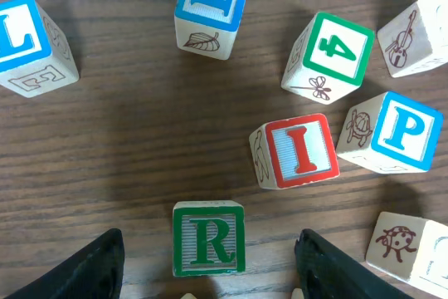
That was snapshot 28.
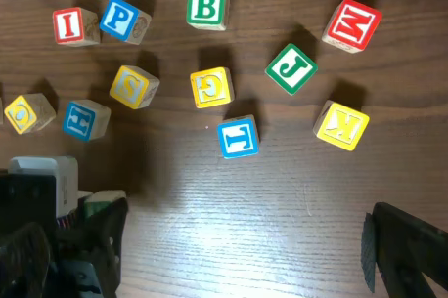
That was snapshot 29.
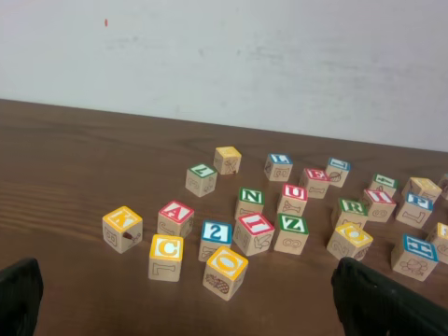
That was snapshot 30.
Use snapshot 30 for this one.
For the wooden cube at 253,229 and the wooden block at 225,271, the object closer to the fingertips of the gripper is the wooden block.
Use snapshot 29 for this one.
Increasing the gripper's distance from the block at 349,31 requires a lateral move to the left.
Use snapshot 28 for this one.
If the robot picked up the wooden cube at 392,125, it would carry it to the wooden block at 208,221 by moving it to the left in the frame.
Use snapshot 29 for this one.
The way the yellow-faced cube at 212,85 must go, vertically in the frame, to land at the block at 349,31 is up.
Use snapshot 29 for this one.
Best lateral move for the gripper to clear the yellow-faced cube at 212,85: left.
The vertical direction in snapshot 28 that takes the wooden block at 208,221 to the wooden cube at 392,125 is up.
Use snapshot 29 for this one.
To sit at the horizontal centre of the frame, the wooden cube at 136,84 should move right.
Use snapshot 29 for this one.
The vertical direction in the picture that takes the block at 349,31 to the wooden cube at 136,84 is down.
